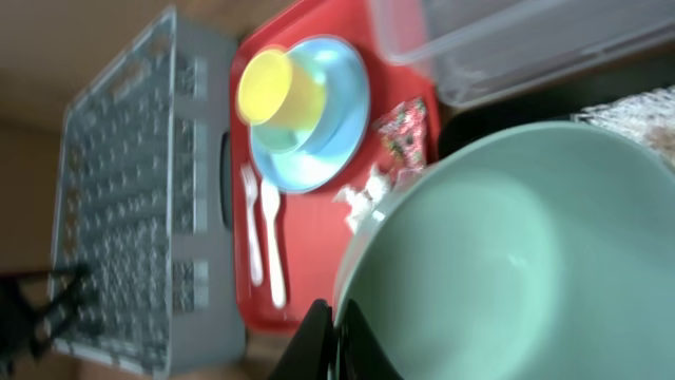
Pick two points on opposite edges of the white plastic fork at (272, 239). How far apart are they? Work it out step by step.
Physical size ≈ 15.5 cm
Opposite edges: (269, 182), (277, 308)
Size in pixels = √((277 − 269)² + (308 − 182)²) = 126 px
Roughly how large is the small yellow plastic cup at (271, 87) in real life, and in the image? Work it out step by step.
Physical size ≈ 9.4 cm
Opposite edges: (238, 84), (325, 92)
Size in pixels = √((325 − 238)² + (92 − 84)²) = 87 px
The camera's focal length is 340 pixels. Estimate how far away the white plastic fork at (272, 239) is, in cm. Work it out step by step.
Depth = focal length × physical size / size in pixels = 340 × 15.5 / 126 = 41.8 cm
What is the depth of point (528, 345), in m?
0.138
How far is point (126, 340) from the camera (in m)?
0.574
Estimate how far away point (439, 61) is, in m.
0.241
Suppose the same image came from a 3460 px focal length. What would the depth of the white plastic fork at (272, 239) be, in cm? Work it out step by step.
Depth = focal length × physical size / size in pixels = 3460 × 15.5 / 126 = 425.6 cm
